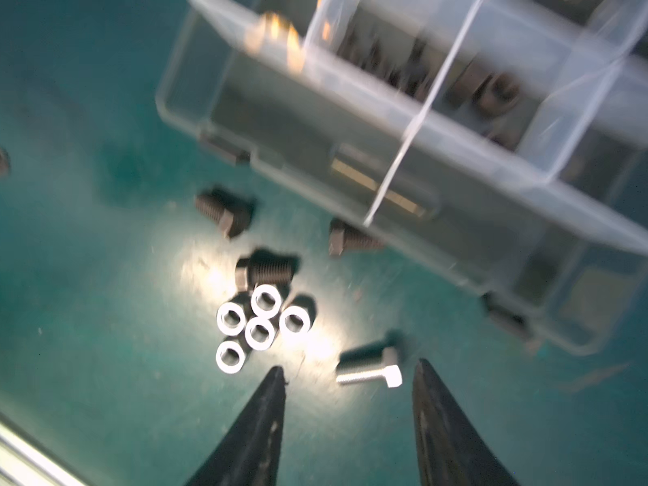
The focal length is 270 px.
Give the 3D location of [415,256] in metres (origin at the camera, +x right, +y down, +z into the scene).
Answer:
(0.070, 0.009, 0.203)

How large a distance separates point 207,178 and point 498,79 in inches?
8.60

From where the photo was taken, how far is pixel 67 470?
0.907 feet

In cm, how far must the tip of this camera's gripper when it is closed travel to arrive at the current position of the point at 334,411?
15.4

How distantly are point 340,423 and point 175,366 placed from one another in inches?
5.83

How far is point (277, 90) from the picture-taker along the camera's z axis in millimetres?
203

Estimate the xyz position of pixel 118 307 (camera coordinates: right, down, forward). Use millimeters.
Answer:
(-178, 51, 246)

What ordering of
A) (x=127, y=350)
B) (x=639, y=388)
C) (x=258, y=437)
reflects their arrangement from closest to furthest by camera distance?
(x=258, y=437)
(x=639, y=388)
(x=127, y=350)

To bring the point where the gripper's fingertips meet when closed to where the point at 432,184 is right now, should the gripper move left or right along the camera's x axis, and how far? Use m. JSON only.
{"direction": "right", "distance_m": 0.070}

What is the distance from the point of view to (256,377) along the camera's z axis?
0.768 feet

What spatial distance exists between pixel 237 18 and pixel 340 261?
15.7cm

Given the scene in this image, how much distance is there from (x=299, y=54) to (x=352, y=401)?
23.5cm

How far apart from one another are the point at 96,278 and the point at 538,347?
362mm

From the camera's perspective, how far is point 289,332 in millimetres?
224

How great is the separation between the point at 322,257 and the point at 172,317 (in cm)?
13.9

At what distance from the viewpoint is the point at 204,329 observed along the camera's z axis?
9.31 inches

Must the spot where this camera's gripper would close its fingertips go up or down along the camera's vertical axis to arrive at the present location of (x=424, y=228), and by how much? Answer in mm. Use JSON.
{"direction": "up", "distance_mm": 59}

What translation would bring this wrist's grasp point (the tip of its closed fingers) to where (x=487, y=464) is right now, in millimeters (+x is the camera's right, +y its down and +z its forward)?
(26, -4, -37)

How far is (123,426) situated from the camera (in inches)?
10.23

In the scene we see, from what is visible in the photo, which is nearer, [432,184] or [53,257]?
[432,184]

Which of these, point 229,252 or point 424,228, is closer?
point 424,228

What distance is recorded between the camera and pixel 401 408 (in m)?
0.22

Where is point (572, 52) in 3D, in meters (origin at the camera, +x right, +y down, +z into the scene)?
(0.129, -0.092, 0.132)

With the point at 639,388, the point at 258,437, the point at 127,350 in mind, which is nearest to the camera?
the point at 258,437

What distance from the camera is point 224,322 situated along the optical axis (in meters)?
0.22

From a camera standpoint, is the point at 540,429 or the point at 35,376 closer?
the point at 540,429

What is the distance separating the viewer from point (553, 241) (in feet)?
0.61
